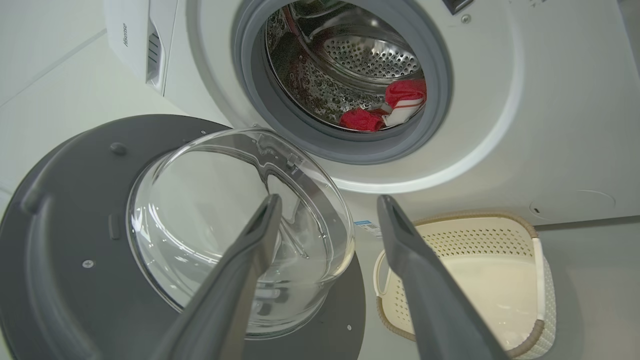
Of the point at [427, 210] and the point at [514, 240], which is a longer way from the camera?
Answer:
The point at [427, 210]
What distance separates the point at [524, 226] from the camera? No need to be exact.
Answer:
Approx. 35 cm
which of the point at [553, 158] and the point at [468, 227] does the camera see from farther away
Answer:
The point at [468, 227]
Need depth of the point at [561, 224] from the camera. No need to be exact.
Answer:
Approx. 42 cm
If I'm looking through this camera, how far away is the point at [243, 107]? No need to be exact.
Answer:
Approx. 45 cm
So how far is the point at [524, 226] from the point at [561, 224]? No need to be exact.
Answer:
Approx. 15 cm
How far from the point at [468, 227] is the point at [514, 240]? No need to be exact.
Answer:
Approx. 7 cm
